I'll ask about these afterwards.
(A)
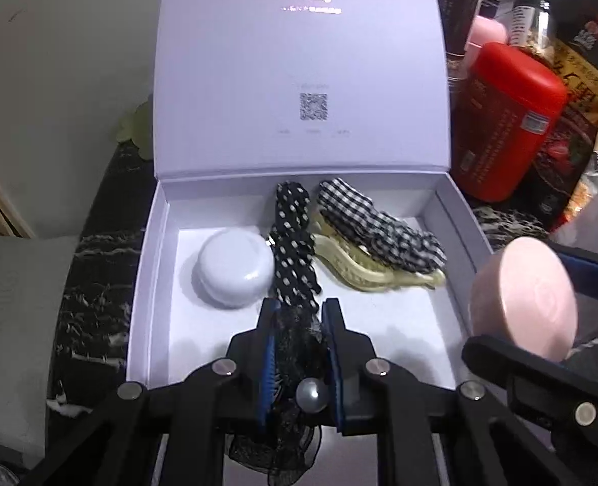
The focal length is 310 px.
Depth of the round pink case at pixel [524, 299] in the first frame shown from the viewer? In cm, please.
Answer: 8.2
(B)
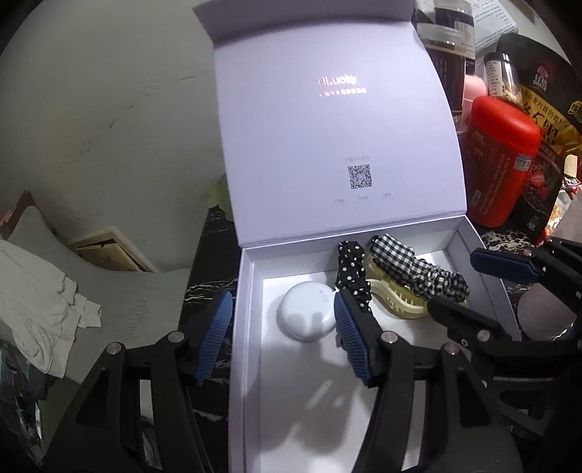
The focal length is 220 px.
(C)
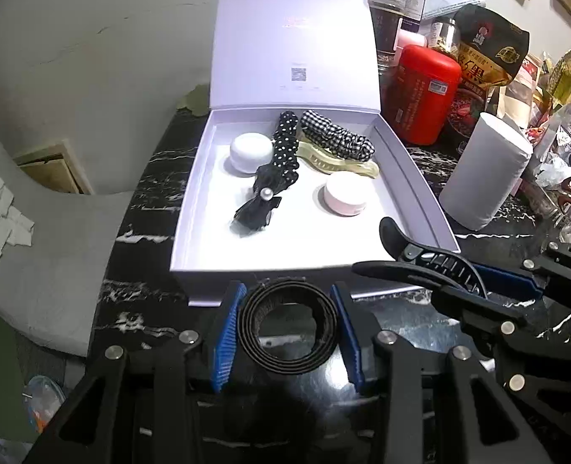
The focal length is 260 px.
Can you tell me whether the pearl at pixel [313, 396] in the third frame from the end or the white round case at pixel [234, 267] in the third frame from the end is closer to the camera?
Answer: pearl
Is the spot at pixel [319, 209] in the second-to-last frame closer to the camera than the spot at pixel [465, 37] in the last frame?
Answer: yes
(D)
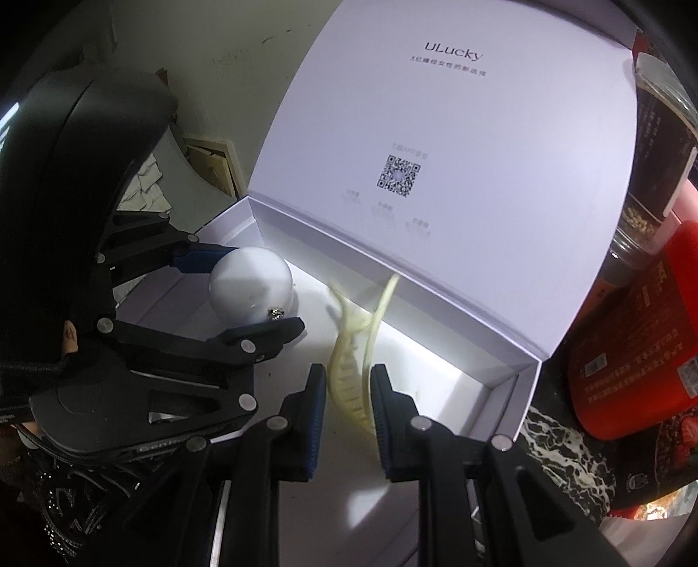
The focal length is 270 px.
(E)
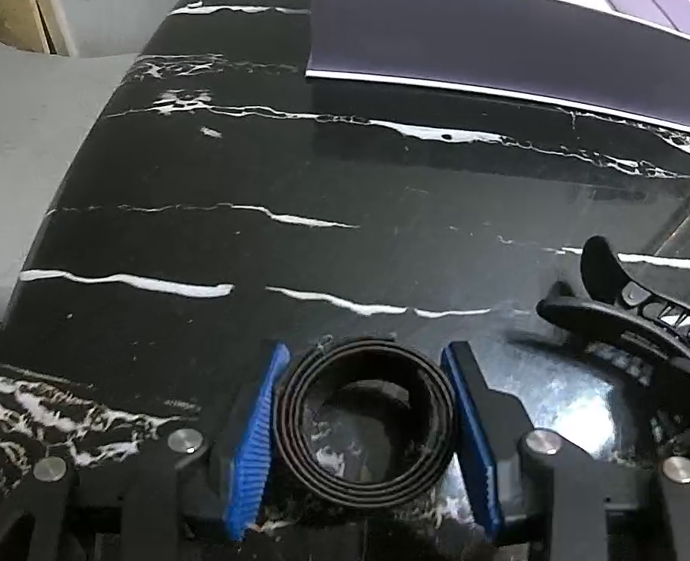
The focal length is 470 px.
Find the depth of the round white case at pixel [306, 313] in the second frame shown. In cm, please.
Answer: 16.6
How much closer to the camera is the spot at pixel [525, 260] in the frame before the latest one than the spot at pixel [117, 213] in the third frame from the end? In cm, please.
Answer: 50.1
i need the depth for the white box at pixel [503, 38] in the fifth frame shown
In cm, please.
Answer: 17.8
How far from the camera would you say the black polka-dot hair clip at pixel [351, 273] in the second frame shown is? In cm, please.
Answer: 17.2
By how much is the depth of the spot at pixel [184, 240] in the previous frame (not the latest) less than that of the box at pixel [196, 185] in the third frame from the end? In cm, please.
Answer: 9.5
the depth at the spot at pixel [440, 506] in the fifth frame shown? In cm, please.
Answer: 12.1
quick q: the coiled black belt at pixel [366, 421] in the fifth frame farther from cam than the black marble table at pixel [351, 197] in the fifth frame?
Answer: no
